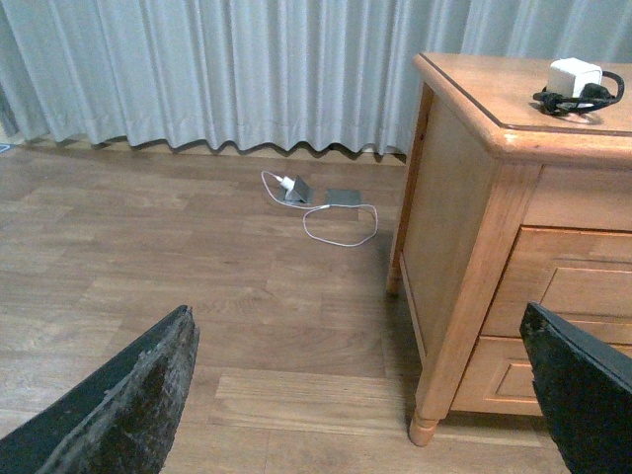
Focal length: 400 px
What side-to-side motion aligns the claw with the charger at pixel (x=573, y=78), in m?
About 0.228 m to the right, I think.
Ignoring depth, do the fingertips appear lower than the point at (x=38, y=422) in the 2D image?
No.
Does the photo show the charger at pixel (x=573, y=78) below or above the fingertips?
The charger at pixel (x=573, y=78) appears above the fingertips in the photo.
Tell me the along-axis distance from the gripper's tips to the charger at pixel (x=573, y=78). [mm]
Something like 307 mm.
